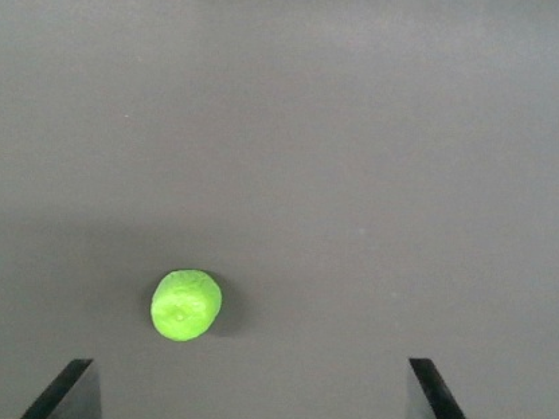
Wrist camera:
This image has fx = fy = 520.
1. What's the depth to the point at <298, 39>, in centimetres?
55 centimeters
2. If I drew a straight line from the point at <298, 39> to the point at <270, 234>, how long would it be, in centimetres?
22 centimeters
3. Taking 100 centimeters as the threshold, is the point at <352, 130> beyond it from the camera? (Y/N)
N
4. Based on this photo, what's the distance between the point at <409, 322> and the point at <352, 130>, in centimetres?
24 centimeters
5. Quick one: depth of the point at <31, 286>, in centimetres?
62 centimeters
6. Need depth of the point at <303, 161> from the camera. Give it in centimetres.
58 centimeters
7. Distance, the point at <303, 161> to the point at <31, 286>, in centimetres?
36 centimeters
